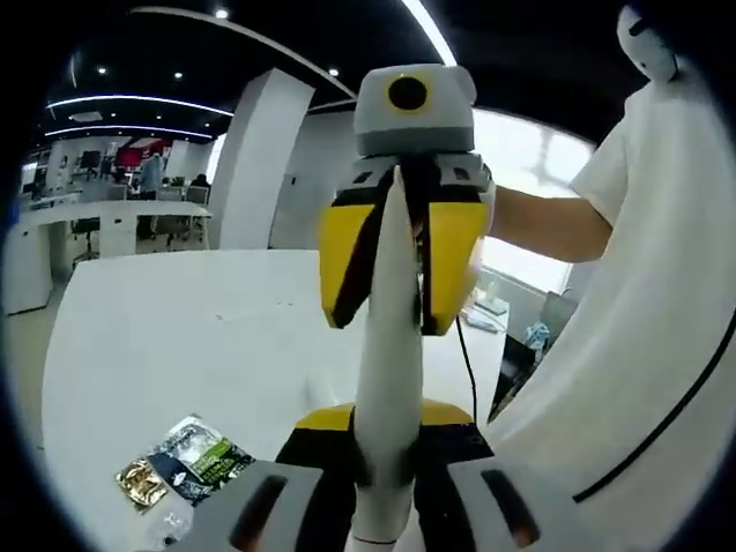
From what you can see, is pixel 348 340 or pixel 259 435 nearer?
pixel 259 435

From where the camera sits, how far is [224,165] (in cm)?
230.2

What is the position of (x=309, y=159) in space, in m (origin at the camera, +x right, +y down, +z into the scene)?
(-0.893, -1.747, 3.303)

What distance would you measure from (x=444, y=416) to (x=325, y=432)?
0.048 meters

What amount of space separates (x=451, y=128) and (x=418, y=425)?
158 millimetres

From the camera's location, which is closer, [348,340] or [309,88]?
[348,340]

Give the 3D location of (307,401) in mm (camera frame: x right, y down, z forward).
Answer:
(-101, 204, 356)

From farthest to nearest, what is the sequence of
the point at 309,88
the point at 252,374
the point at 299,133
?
the point at 299,133 → the point at 309,88 → the point at 252,374

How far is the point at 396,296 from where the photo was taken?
7.6 cm

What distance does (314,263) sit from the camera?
3.900ft

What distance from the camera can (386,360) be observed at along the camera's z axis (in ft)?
0.244

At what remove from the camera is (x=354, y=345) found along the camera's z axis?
0.570 m

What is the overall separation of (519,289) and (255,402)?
7.546ft

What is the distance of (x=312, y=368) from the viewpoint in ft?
1.458

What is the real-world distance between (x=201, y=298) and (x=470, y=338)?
2.876 ft

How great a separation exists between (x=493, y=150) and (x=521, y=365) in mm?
2125

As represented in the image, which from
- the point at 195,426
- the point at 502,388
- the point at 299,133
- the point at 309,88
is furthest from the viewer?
the point at 299,133

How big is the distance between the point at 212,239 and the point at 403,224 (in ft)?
10.083

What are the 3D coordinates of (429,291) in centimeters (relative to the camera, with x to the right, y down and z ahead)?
(1.7, 0.4, 6.6)

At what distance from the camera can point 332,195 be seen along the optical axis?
10.207ft

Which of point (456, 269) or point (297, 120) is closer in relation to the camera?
point (456, 269)

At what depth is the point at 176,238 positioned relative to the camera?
2.497 m

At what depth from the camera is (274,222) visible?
365.5 cm
